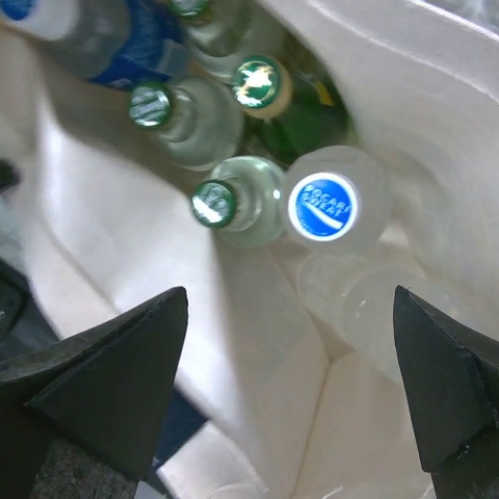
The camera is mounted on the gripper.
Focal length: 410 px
fingertips—the blue-labelled bottle at (117, 44) distance in inches? Digits only.

7.0

How much reach is still needed along the approach axis to get level with the dark green bottle at (297, 109) in inches? Digits only.

5.4

